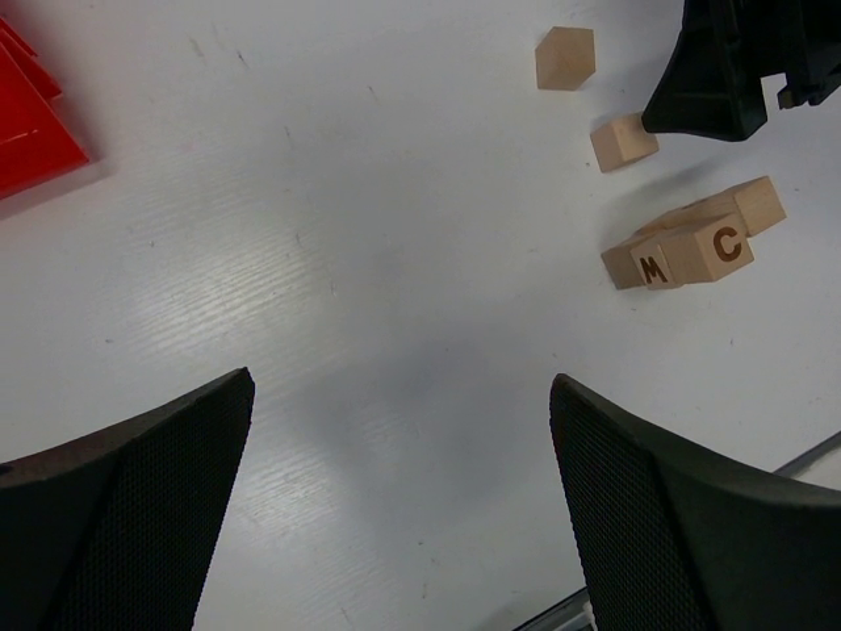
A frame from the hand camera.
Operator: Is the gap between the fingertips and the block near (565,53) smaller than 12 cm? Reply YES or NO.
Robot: NO
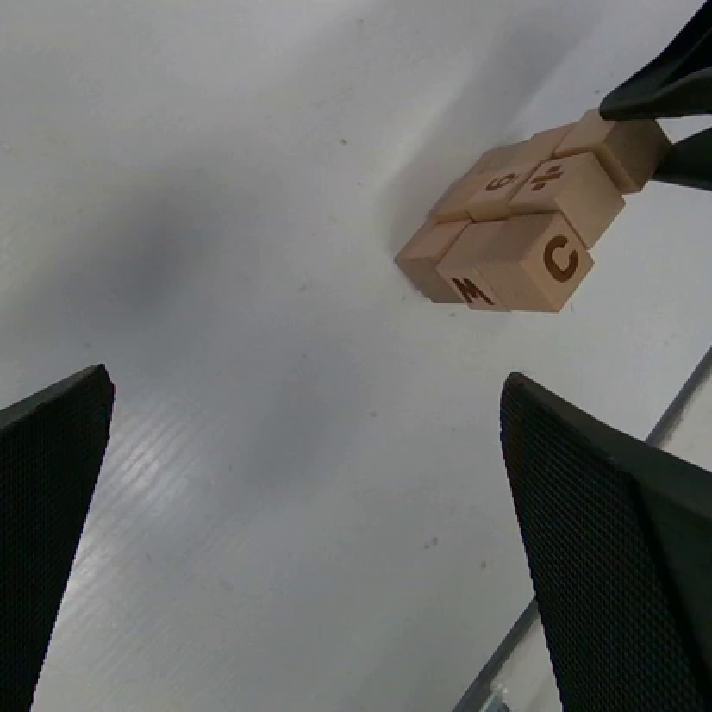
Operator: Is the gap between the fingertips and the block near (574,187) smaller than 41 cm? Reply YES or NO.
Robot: YES
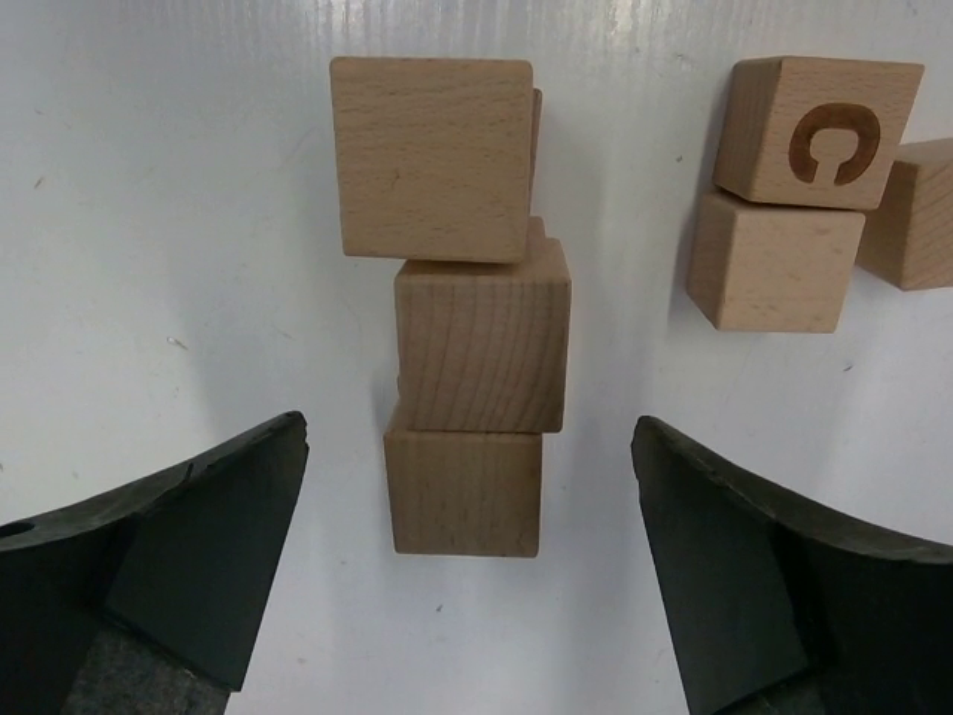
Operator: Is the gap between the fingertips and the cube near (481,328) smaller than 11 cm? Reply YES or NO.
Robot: YES
